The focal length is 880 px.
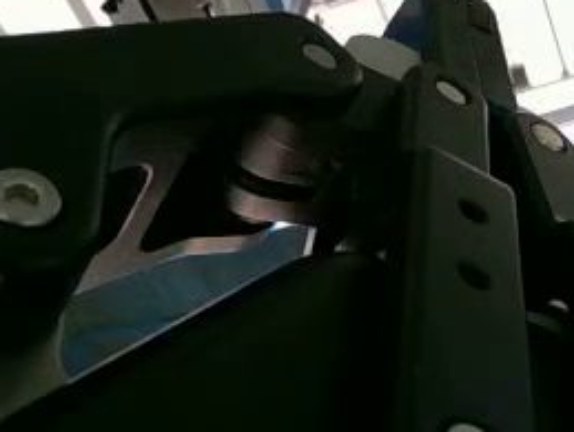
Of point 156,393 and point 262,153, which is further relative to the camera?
point 262,153

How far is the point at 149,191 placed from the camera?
106 millimetres

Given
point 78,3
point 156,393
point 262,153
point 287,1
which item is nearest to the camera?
point 156,393

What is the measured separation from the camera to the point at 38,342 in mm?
81

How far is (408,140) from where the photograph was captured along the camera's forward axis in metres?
0.10

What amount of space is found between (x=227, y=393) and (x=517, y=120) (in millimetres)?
63

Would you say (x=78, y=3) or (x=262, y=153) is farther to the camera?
(x=78, y=3)

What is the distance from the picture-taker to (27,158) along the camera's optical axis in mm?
83

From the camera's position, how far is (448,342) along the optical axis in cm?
7.4

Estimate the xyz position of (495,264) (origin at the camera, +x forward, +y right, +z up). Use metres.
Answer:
(0.085, 0.020, -0.005)

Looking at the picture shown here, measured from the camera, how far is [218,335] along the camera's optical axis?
79 millimetres

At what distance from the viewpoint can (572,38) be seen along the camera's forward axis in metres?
0.34

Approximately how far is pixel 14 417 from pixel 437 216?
0.138ft

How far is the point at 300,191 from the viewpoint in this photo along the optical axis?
0.12m

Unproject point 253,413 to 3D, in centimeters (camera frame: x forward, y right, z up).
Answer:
(7.3, -0.2, -1.5)

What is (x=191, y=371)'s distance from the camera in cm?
7.5

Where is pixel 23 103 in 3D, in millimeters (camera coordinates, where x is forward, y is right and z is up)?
(88, -26, 11)

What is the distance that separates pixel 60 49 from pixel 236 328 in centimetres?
3.7

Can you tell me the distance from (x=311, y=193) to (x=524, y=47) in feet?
0.86

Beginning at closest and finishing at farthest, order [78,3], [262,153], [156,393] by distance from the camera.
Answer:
[156,393], [262,153], [78,3]

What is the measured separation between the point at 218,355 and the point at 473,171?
0.121 ft

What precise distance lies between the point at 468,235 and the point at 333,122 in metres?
0.03
